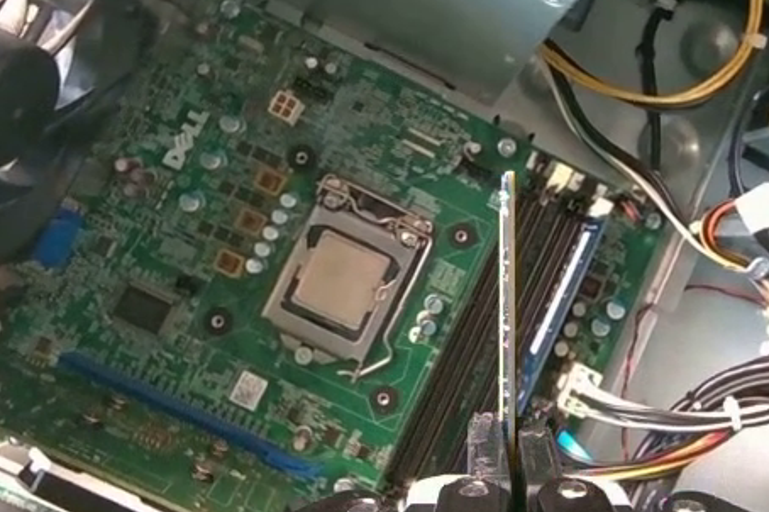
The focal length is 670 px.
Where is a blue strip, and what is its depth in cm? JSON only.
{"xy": [73, 361], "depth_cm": 25.6}
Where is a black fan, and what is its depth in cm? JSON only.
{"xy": [39, 36], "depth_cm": 18.6}
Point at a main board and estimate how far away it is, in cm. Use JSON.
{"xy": [270, 243], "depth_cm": 27.8}
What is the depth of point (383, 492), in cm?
27.2
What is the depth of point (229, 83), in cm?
28.3
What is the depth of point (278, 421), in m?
0.274
